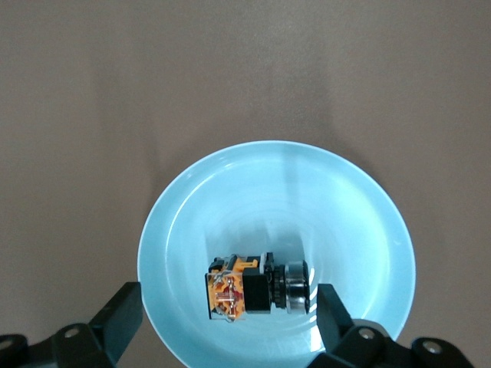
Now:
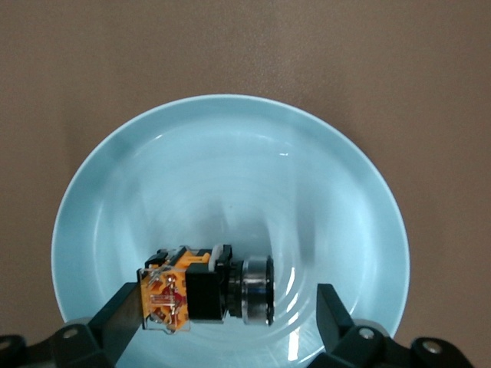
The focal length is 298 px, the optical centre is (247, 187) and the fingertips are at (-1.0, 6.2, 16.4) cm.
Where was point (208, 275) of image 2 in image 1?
[260, 276]
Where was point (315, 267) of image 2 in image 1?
[340, 269]
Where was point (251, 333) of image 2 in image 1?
[291, 322]
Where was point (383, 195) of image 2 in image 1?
[391, 212]
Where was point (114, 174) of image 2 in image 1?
[181, 202]
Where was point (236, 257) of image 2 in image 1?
[277, 261]
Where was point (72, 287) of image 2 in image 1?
[151, 291]
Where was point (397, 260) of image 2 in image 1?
[405, 263]
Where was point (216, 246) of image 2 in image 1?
[263, 254]
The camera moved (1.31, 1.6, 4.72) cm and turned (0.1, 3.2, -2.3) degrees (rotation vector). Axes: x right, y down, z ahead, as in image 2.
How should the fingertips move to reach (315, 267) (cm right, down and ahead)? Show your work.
Same point in image 1: (340, 269)
Lens distortion: small
Without the rotation = (340, 269) rotated by (-0.1, -3.2, 2.3) degrees = (319, 272)
Parallax in y = 272 - 267 = 5 px, too small to triangulate
Depth by eye: about 17.0 cm
Right of the camera = (x - centre x) * depth / focal length = (315 - 247) * 17.0 / 298 = 3.9 cm
Down from the camera = (y - centre y) * depth / focal length = (267 - 187) * 17.0 / 298 = 4.6 cm
Offset = (right, down, depth) - fingertips = (3.9, 4.6, 17.0) - (-1.0, 6.2, 16.4) = (4.9, -1.6, 0.6) cm
Between the fingers? maybe
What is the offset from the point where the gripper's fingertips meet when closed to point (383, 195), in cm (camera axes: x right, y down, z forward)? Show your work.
Same point in image 1: (391, 212)
Lens distortion: small
Without the rotation = (391, 212) rotated by (-0.1, -3.2, 2.3) degrees = (370, 217)
Parallax in y = 217 - 195 = 22 px
Pixels from centre = 217 - 187 = 30 px
Depth = (focal length * move down - pixels from centre * move ahead) / parallax = (298 * 1.6 - 30 * 4.72) / 22 = (476.8 - 141.6) / 22 = 335.2 / 22 = 15.2 cm
Right of the camera = (x - centre x) * depth / focal length = (383 - 247) * 15.2 / 298 = 6.9 cm
Down from the camera = (y - centre y) * depth / focal length = (195 - 187) * 15.2 / 298 = 0.4 cm
Offset = (right, down, depth) - fingertips = (6.9, 0.4, 15.2) - (-1.0, 6.2, 16.4) = (7.9, -5.8, -1.2) cm
Between the fingers? no
